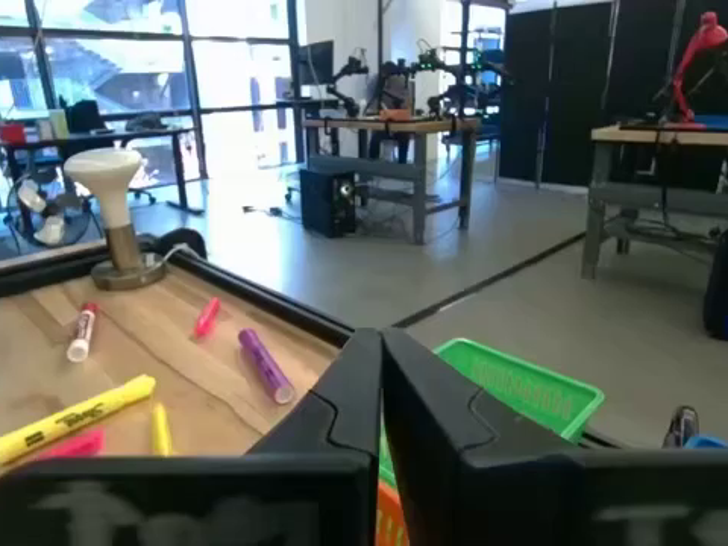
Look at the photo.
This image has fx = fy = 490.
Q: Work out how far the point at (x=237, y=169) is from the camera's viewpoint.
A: Roughly 5.09 meters.
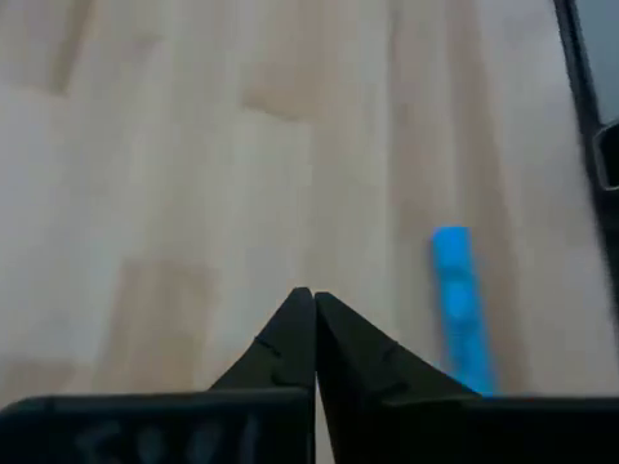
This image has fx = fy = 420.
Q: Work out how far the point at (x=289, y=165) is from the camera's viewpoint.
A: Roughly 0.22 meters.
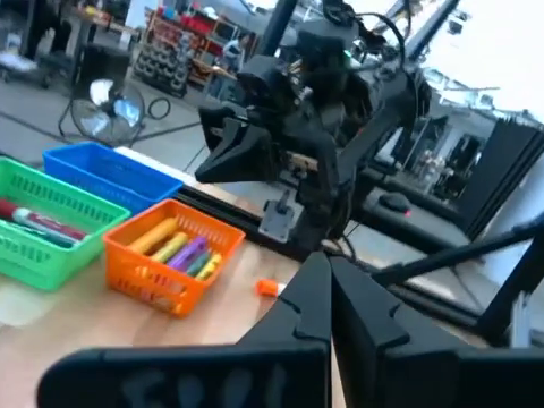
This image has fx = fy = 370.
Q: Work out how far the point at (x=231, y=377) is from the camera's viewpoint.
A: Roughly 0.04 meters.
